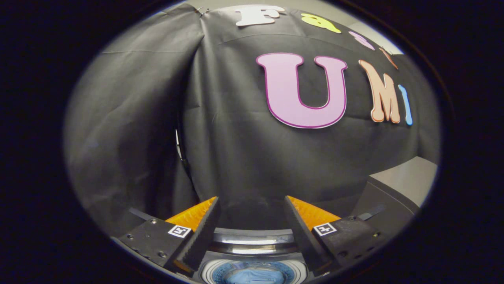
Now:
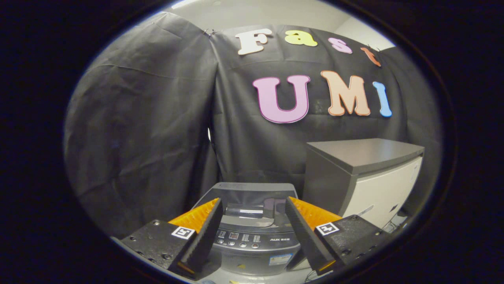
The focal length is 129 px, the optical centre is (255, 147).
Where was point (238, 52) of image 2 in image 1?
[237, 23]
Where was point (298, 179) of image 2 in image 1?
hidden
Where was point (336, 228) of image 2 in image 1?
on the gripper
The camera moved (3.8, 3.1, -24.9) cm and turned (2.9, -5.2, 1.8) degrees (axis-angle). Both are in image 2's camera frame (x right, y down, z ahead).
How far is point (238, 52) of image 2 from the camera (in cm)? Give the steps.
Match in image 1: (237, 23)
Lens distortion: too large to triangulate
Depth by eye ≈ 56.7 cm
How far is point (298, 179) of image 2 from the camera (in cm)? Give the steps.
Match in image 1: hidden, so can't triangulate
Depth by eye ≈ 57.9 cm
